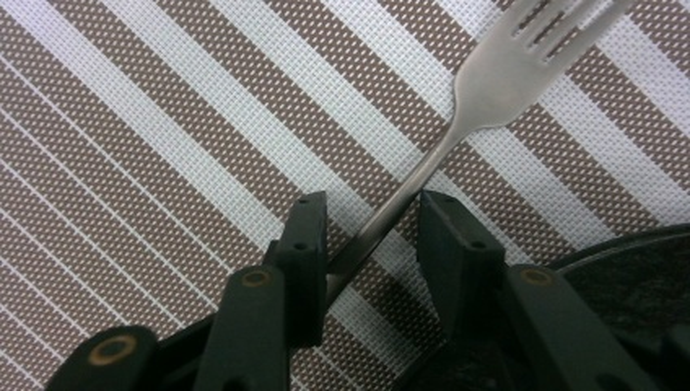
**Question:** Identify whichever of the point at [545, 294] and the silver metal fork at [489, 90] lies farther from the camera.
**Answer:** silver metal fork at [489, 90]

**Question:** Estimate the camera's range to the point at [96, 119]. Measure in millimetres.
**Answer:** 109

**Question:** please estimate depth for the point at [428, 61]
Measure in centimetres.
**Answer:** 10.4

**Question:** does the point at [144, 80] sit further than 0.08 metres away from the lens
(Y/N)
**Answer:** Y

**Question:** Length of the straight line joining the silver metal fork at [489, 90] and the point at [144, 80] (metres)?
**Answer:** 0.104

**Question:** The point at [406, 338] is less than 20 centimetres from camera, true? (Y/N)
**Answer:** Y

